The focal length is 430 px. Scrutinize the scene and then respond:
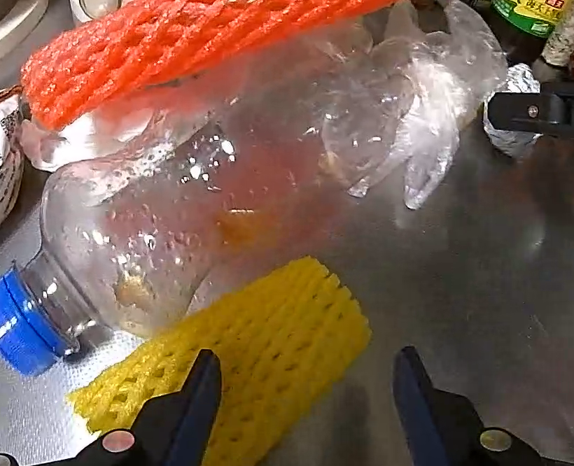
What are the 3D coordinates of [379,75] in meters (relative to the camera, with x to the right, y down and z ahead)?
(0.038, -0.066, 0.168)

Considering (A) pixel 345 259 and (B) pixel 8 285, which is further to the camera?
(A) pixel 345 259

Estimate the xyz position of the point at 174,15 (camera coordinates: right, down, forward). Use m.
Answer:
(-0.031, -0.059, 0.104)

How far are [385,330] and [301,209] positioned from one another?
0.057 metres

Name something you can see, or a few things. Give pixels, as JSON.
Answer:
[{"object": "yellow foam net", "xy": [283, 332]}, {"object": "clear plastic bottle", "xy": [143, 227]}, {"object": "orange foam net", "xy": [241, 10]}]

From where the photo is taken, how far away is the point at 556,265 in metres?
0.176

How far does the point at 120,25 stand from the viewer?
105 millimetres

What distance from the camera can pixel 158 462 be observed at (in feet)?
0.224

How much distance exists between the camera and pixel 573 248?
0.183 metres

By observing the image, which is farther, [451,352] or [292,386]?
[451,352]

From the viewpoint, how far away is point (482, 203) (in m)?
0.188

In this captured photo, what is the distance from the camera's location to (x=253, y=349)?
122mm

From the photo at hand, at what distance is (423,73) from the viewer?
173 millimetres

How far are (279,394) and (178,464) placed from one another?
5.0cm

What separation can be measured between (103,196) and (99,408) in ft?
0.191

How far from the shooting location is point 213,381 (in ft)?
0.340

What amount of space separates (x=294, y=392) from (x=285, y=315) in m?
0.024

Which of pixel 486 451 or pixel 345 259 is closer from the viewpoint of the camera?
pixel 486 451
